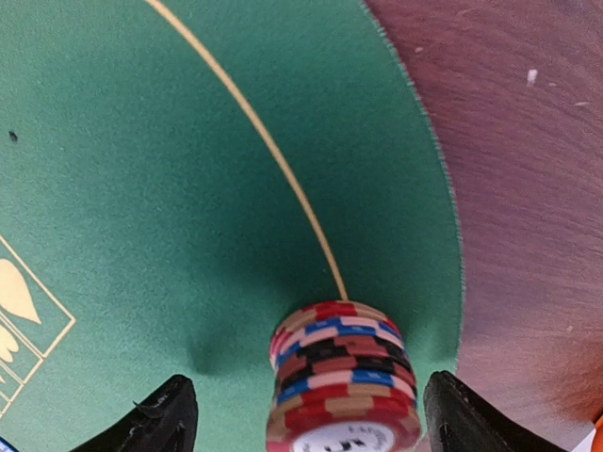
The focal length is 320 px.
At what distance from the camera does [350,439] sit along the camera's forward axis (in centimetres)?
6.5

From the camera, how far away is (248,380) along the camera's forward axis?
10.2 cm

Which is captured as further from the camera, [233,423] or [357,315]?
[233,423]

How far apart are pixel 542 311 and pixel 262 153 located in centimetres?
11.9

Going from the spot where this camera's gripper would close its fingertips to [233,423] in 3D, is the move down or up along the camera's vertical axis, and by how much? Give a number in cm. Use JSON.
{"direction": "down", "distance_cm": 2.8}

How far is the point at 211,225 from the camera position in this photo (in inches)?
3.14

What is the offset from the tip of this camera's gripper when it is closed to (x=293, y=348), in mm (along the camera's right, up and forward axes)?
(-5, 22, -12)

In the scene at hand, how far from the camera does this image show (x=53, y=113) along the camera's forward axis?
66 mm

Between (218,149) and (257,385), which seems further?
(257,385)

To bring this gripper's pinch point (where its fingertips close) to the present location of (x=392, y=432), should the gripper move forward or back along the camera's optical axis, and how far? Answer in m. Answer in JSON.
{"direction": "back", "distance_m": 0.028}

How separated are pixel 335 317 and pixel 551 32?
10.5 centimetres

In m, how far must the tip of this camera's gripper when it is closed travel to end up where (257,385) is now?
0.02

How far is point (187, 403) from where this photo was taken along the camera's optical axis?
0.09 m

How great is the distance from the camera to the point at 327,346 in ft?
0.25

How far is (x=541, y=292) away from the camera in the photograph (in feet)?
0.31

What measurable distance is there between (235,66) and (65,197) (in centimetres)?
6.1

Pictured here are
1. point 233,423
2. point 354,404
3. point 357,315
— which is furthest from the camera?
point 233,423

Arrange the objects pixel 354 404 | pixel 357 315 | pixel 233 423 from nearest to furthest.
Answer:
pixel 354 404, pixel 357 315, pixel 233 423

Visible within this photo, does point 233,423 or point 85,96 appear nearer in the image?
point 85,96

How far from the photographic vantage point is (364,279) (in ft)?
0.29

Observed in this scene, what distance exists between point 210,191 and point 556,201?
106 mm

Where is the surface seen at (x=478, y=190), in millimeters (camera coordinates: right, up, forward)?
(48, 9, 81)

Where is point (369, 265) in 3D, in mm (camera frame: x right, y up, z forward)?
(17, -11, 86)

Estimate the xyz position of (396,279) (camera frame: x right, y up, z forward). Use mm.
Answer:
(26, -16, 88)

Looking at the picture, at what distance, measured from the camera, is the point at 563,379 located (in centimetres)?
12.2

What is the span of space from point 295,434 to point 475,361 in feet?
0.27
